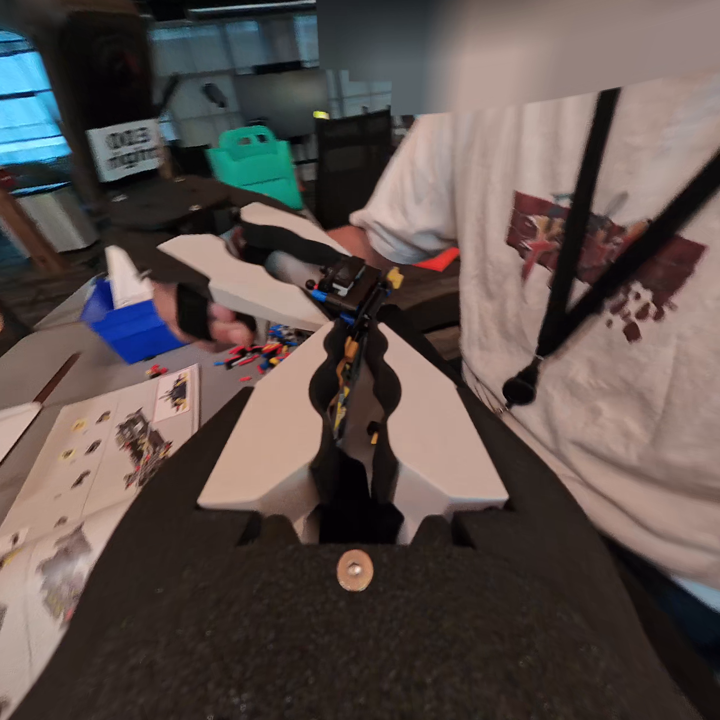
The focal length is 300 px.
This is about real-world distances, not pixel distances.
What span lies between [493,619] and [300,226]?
0.19m

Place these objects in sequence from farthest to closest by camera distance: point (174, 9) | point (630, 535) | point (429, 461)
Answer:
point (174, 9) > point (630, 535) > point (429, 461)

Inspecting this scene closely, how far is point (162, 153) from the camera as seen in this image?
191 mm

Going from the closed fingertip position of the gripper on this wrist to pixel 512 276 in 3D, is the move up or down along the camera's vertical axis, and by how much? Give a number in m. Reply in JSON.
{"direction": "up", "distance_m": 0.074}

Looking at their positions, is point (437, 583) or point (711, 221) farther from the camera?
point (711, 221)

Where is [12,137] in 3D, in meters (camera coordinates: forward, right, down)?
(4.386, -5.050, -3.231)

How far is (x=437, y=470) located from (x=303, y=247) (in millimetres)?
155

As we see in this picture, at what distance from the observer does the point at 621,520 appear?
0.918ft

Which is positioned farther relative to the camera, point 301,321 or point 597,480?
point 597,480

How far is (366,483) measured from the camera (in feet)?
1.00

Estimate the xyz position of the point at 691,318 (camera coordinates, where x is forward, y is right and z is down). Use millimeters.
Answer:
(195, 214, -27)

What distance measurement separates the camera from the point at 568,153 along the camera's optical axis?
241 mm

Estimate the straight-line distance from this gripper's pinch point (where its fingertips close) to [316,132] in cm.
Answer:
156.9

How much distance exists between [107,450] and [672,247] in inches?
22.79

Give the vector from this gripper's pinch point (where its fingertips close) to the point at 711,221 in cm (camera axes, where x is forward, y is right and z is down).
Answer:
(2.7, 20.9, -6.8)

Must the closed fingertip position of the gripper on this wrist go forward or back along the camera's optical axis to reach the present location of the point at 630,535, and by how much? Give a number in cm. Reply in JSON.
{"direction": "forward", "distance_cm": 12.5}

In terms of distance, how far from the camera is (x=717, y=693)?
6.50 inches

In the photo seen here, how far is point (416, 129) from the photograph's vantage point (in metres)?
0.37

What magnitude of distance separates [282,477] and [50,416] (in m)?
0.58

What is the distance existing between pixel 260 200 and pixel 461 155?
0.24 meters

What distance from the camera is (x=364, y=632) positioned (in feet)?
0.14

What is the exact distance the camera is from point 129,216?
0.17m

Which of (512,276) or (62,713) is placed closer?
(62,713)

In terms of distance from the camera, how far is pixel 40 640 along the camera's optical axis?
211 millimetres

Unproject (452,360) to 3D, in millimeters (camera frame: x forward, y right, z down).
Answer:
(535, 165, 1)

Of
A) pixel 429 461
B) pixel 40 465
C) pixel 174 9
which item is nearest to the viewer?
pixel 429 461

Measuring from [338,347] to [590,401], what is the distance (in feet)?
0.89
